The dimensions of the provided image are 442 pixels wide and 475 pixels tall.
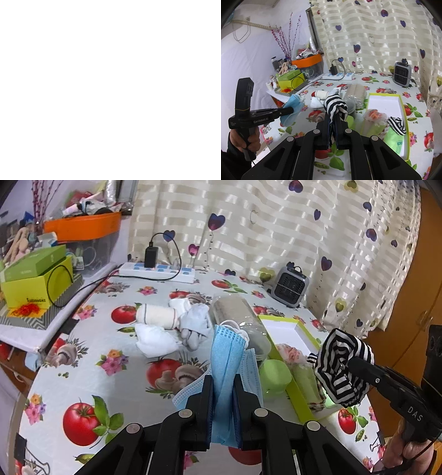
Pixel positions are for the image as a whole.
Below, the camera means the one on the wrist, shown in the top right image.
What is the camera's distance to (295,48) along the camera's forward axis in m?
0.68

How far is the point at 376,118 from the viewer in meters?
0.23

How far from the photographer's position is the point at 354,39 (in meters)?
0.50

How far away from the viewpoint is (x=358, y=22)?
0.40 meters

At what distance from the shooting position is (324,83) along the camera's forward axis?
2.086ft

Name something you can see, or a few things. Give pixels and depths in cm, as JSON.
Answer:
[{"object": "lime-rimmed white box", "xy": [385, 100], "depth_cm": 32.5}]

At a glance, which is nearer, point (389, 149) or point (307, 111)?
point (389, 149)

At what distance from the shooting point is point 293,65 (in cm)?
73.6

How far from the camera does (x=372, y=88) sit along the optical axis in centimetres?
43.3

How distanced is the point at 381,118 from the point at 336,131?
21.5cm

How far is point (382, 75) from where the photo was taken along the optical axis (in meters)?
0.54

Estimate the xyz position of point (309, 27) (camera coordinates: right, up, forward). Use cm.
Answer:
(-21.6, 65.4, 64.3)

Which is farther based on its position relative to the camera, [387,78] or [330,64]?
[330,64]

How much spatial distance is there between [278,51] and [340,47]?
938mm

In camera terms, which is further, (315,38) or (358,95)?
(315,38)

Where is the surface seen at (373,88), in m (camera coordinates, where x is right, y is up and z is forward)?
(0.239, 0.025, 0.432)

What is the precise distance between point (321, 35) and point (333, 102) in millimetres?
713

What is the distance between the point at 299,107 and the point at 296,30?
945 mm
